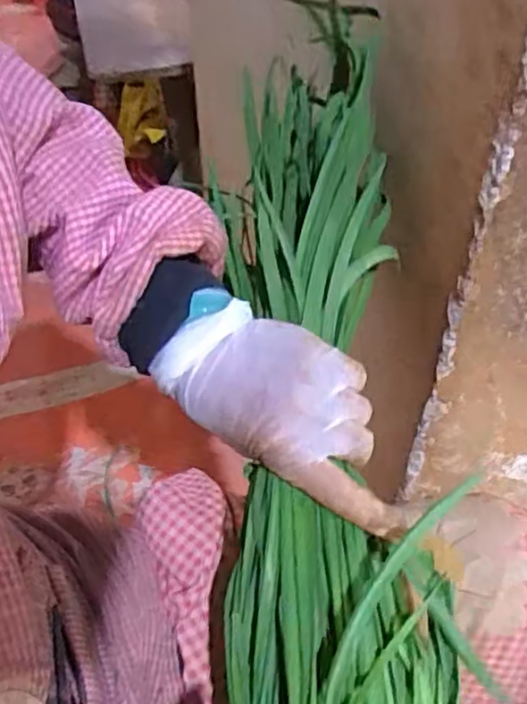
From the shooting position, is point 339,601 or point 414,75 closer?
point 339,601

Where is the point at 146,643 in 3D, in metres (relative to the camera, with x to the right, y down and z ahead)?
(-0.074, 0.183, 0.411)

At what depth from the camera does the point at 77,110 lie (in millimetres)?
377

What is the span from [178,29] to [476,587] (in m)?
0.95

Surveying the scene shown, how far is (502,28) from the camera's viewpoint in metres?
0.32

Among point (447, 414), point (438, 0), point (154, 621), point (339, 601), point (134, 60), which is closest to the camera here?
point (339, 601)

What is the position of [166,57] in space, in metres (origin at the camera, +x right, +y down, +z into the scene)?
(-0.136, -0.405, 1.024)

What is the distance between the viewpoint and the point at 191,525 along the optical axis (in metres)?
0.45

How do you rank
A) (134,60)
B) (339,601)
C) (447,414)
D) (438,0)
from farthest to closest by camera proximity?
(134,60), (447,414), (438,0), (339,601)

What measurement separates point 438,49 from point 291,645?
1.026 feet

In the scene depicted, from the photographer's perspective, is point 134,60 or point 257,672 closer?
point 257,672

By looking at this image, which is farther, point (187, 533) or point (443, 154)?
point (187, 533)

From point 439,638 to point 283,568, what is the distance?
93 millimetres

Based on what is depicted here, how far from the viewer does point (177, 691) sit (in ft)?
1.36

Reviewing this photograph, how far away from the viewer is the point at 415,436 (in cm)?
49.0

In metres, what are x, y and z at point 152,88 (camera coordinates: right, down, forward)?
(-0.184, -0.426, 1.198)

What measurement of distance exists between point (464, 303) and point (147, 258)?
0.594ft

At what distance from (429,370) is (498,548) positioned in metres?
0.12

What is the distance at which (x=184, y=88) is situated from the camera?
1.05m

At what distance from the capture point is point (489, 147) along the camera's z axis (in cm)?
35.0

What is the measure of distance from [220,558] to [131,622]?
6.9 cm

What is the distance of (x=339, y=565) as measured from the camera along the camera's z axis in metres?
0.34

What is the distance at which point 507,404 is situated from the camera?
49.2cm
